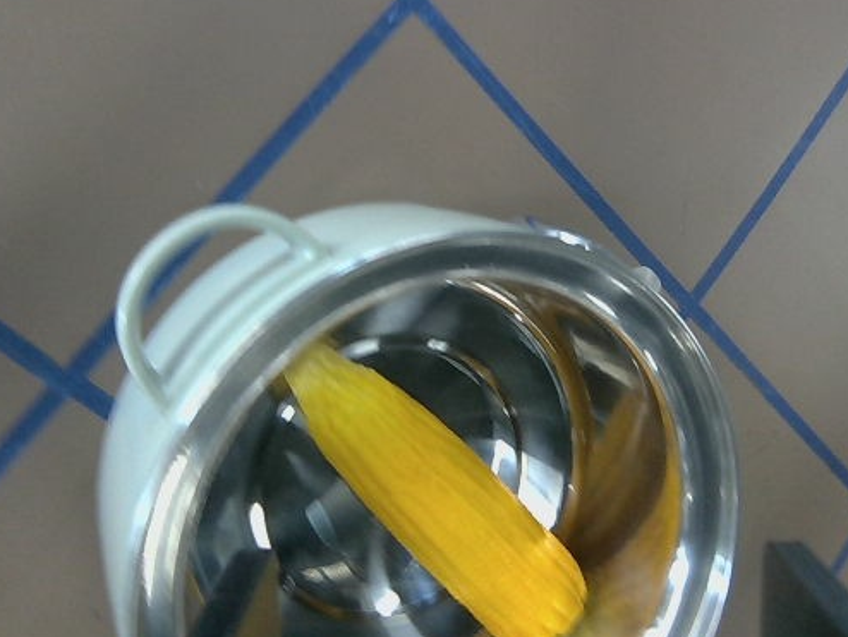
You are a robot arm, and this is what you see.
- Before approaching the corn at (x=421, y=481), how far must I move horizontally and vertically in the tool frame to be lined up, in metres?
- Left 0.024 m and down 0.040 m.
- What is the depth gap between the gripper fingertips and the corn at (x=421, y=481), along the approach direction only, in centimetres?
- Approximately 15.5 cm.
